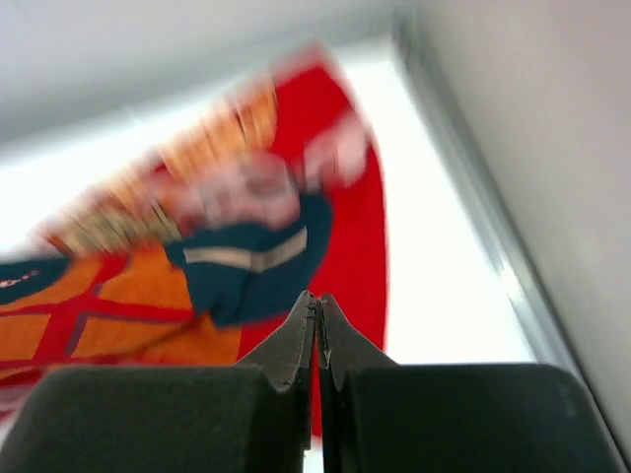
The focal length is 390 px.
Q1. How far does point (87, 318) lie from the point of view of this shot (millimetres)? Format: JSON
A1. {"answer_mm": 427}

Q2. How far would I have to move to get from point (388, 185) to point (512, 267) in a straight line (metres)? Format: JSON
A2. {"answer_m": 0.19}

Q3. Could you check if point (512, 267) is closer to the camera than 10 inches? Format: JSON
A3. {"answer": false}

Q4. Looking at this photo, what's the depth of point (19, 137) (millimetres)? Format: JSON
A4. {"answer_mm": 542}

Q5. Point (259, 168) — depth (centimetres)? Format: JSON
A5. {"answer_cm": 51}

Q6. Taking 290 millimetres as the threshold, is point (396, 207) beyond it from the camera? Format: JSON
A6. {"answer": true}

